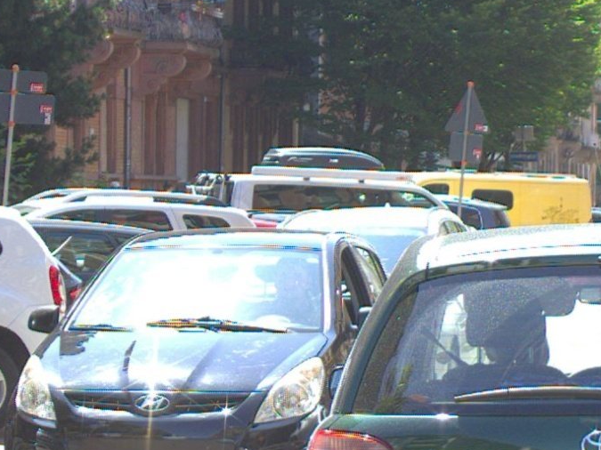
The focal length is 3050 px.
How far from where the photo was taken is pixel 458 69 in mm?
74439

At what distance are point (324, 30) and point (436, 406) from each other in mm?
65310

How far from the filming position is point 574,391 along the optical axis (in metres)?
8.65

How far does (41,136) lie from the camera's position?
4385 cm

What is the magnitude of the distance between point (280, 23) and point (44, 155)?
1340 inches

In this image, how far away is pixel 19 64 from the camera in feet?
143

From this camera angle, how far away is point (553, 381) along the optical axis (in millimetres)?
8798

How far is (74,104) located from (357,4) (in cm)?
3845

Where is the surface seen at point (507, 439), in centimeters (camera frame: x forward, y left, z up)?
(735, -50, -51)

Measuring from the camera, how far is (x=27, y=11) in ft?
144

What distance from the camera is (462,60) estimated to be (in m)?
73.7

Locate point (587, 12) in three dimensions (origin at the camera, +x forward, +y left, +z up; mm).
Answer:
(73758, -6899, 5072)

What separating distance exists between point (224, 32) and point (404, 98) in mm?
6412

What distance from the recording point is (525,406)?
7613 millimetres

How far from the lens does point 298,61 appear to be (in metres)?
74.4

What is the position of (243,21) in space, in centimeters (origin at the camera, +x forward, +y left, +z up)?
(6720, 126, 444)
